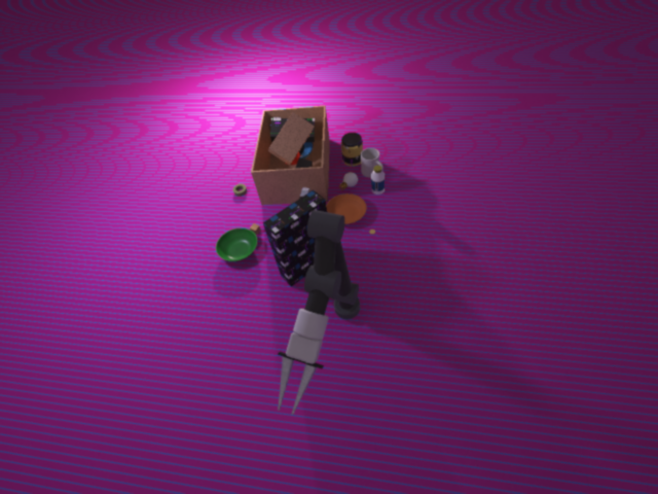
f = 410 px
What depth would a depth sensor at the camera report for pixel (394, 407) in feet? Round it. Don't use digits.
Four feet.
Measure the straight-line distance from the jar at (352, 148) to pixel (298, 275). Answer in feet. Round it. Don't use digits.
Two feet.
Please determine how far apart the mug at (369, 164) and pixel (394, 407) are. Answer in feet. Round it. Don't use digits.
Three feet.
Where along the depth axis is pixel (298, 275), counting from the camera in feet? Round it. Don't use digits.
Four feet.
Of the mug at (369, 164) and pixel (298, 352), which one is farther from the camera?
The mug at (369, 164).
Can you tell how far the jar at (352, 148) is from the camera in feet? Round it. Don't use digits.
Five feet.
